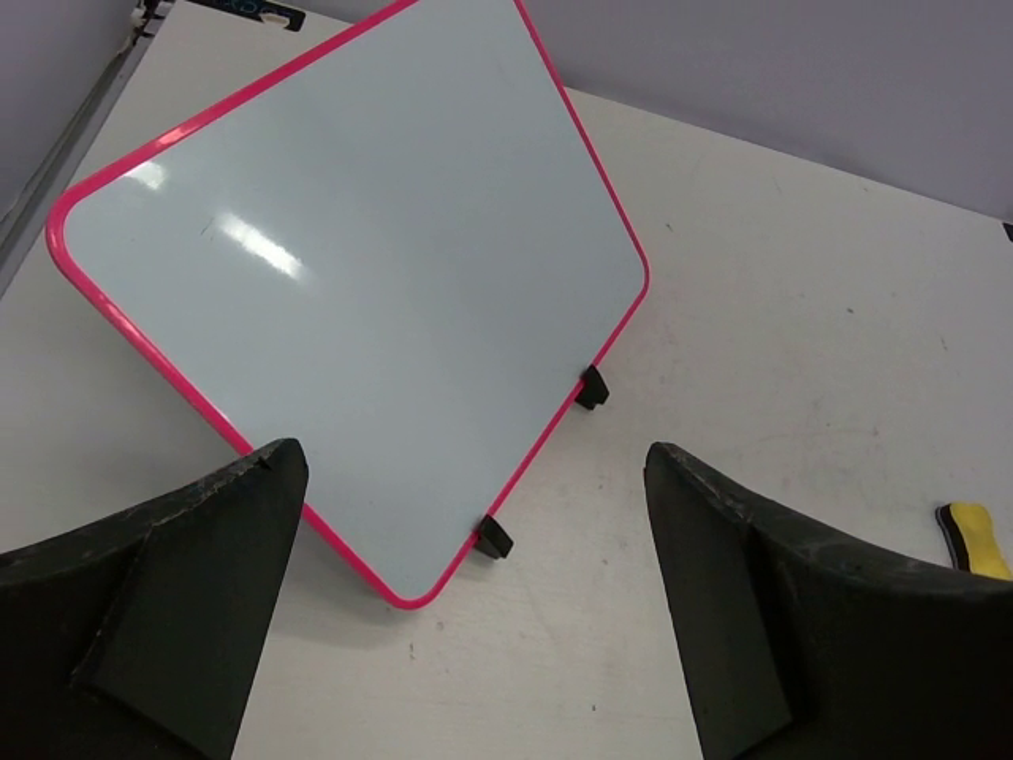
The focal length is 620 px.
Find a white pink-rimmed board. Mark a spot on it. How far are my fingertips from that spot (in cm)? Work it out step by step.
Where the fingertips would meet: at (472, 456), depth ≈ 14.9 cm
White pink-rimmed board: at (377, 260), depth ≈ 35.7 cm
Ahead = object depth - fingertip depth = 35.7 - 14.9 = 20.8 cm
Right of the fingertips ≈ -6.2 cm
Down from the fingertips ≈ -8.9 cm
Distance = √(ahead² + right² + down²) = √(20.8² + (-6.2)² + (-8.9)²) = 23.5 cm
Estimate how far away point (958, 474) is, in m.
0.561
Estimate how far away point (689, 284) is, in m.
0.585
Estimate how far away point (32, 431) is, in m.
0.383
